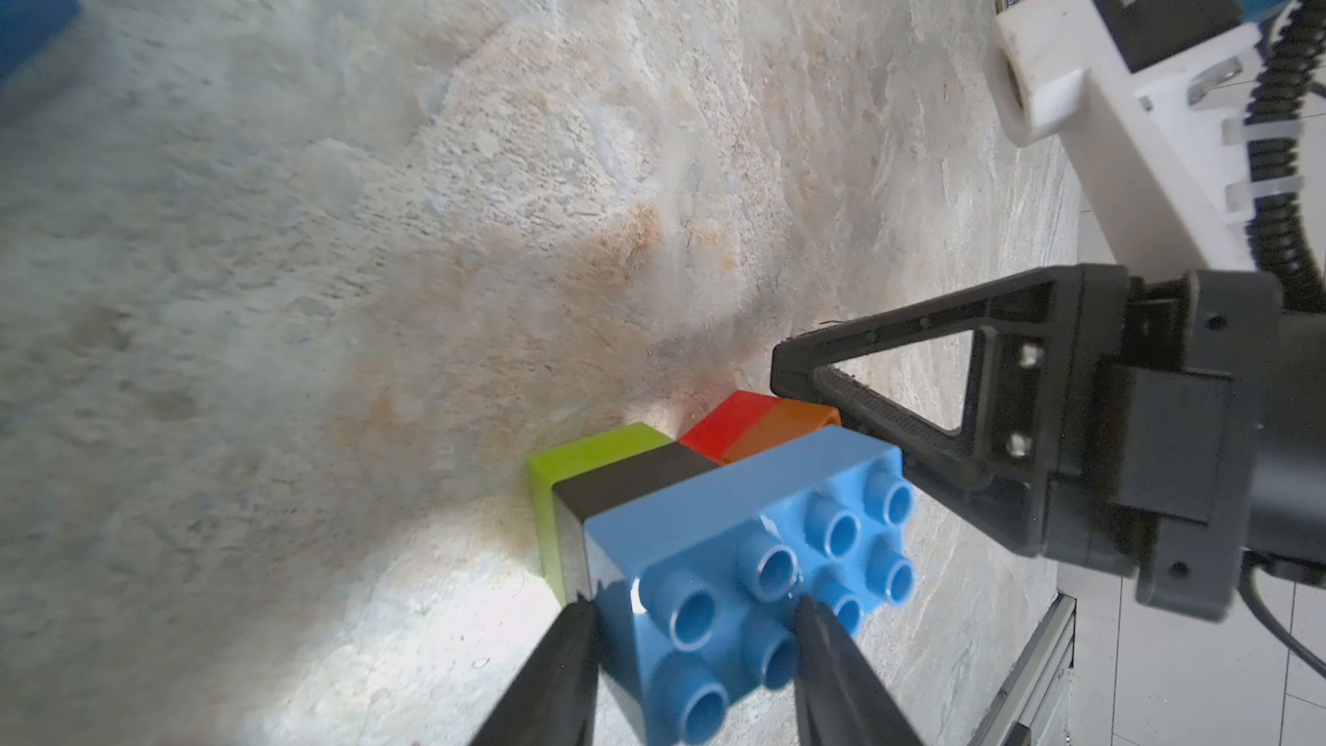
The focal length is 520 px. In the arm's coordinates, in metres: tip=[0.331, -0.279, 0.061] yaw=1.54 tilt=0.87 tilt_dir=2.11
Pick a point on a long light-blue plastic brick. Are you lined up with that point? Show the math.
Long light-blue plastic brick: pixel (708, 557)
Where the gripper would land if lowered straight down: (700, 622)
Error right in the picture ≈ -0.010 m
Error up in the picture ≈ 0.018 m
Picture right, in the arm's axes = (cos(yaw), sin(yaw)) = (cos(1.54), sin(1.54)) = (0.031, 1.000)
Picture up, in the arm's axes = (-sin(yaw), cos(yaw)) = (-1.000, 0.031)
Move = error right × picture right + error up × picture up = -0.010 × (0.031, 1.000) + 0.018 × (-1.000, 0.031) = (-0.018, -0.009) m
Goal = tip + move = (0.331, -0.279) + (-0.018, -0.009) = (0.313, -0.288) m
Distance to move = √((-0.018)² + (-0.009)²) = 0.02012 m
Lined up (within 0.02 m)? 0.02012 ≥ 0.02, so no
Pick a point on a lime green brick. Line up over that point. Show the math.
Lime green brick: pixel (605, 450)
Where the gripper would land if lowered straight down: (700, 622)
Error right in the picture ≈ 0.002 m
Error up in the picture ≈ 0.023 m
Picture right, in the arm's axes = (cos(yaw), sin(yaw)) = (cos(1.54), sin(1.54)) = (0.031, 1.000)
Picture up, in the arm's axes = (-sin(yaw), cos(yaw)) = (-1.000, 0.031)
Move = error right × picture right + error up × picture up = 0.002 × (0.031, 1.000) + 0.023 × (-1.000, 0.031) = (-0.023, 0.003) m
Goal = tip + move = (0.331, -0.279) + (-0.023, 0.003) = (0.308, -0.276) m
Distance to move = √((-0.023)² + 0.003²) = 0.023 m
Lined up before the move (within 0.02 m)? 0.023 ≥ 0.02, so no
